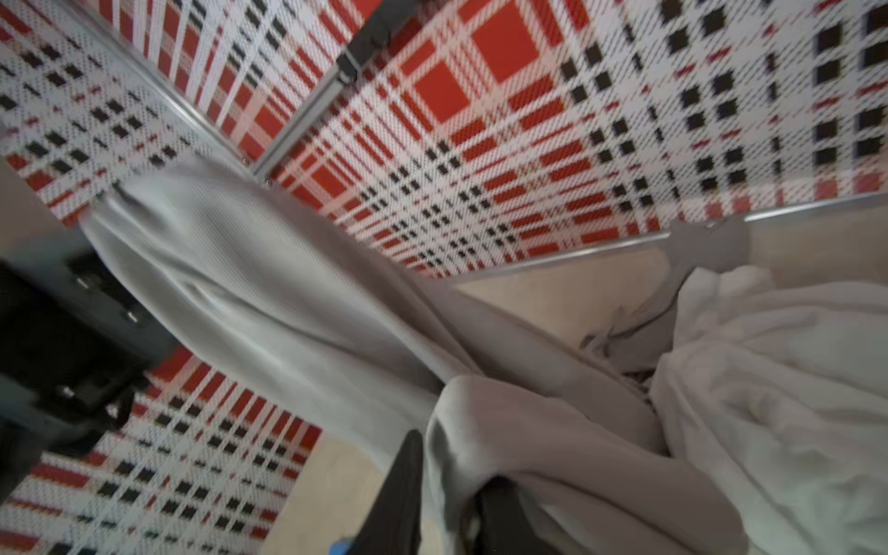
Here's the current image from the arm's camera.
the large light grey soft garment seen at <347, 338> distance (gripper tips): 5.4 centimeters
